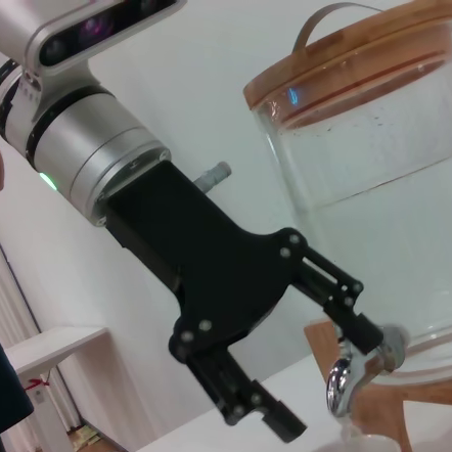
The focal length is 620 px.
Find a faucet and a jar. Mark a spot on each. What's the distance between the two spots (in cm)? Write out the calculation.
Faucet: at (356, 368), depth: about 38.8 cm
Jar: at (386, 138), depth: about 37.8 cm
Difference in the image plane: about 14.3 cm
Depth difference = 38.8 - 37.8 = 1.0 cm
Total distance = sqrt(difference in the image plane^2 + depth difference^2) = sqrt(14.3^2 + 1.0^2) = 14.3 cm
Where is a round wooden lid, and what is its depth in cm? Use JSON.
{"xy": [390, 23], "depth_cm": 35.9}
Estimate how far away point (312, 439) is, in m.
0.65
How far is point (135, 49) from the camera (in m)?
1.01
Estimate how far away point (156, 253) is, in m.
0.31
